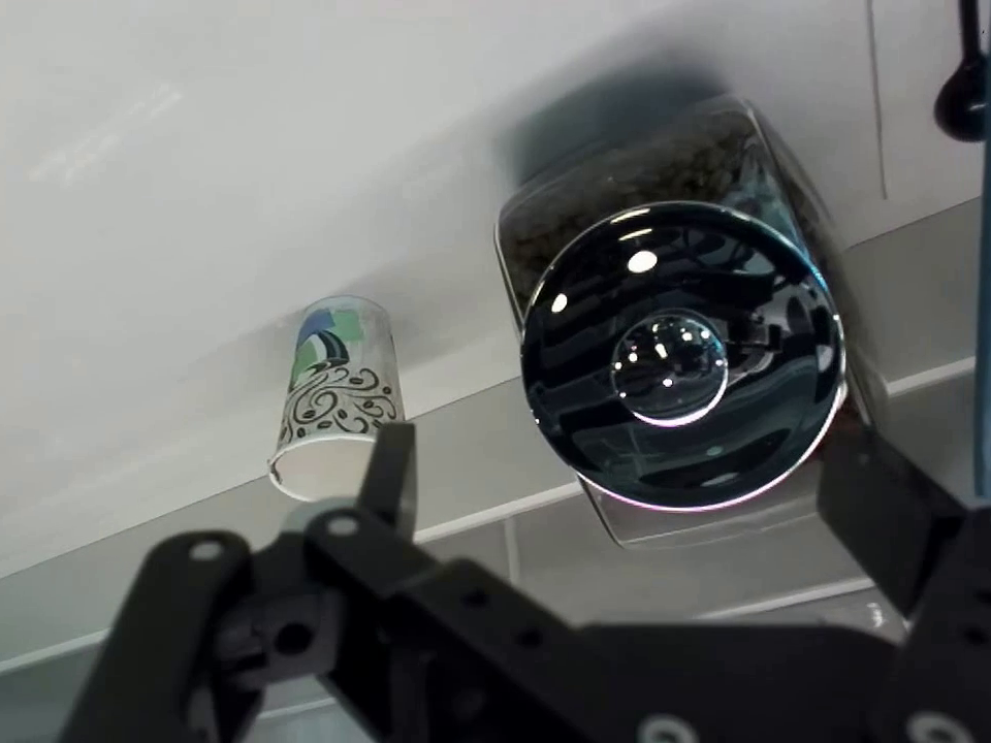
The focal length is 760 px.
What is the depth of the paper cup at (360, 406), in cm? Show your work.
Real span: about 7.3 cm
Edges: (287, 389), (405, 417)
Apparent span = sqrt((405 - 287)^2 + (417 - 389)^2) = 121 px
Depth = focal length * real span / apparent span = 760 * 7.3 / 121 = 45.9 cm
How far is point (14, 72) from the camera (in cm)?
34.5
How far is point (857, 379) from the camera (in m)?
0.34
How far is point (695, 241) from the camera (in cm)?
29.6
